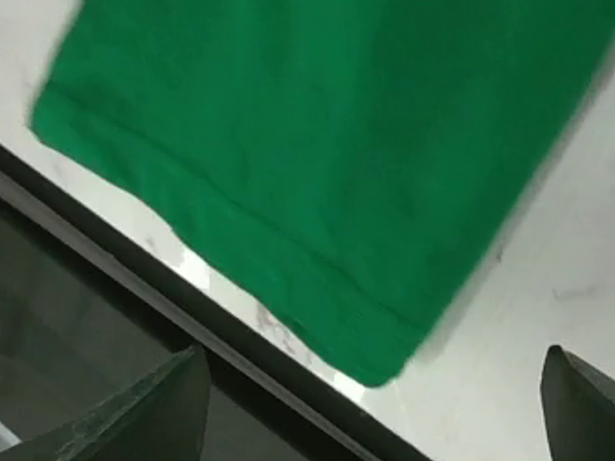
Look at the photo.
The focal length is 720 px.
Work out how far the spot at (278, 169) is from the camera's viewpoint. 210 millimetres
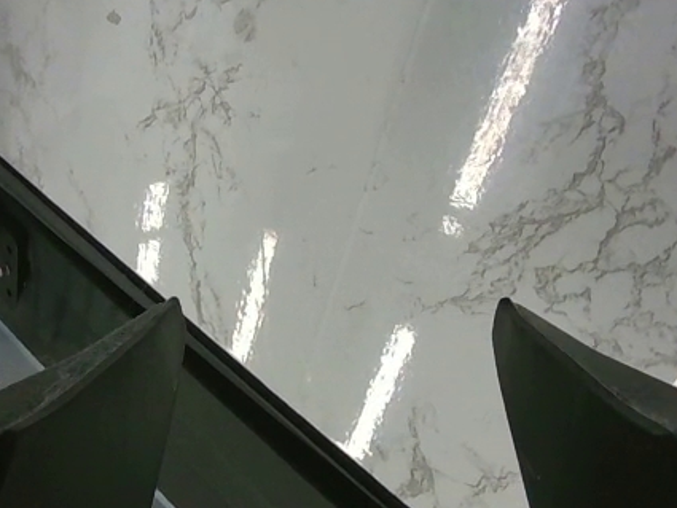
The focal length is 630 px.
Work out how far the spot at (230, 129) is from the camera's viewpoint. 285 millimetres
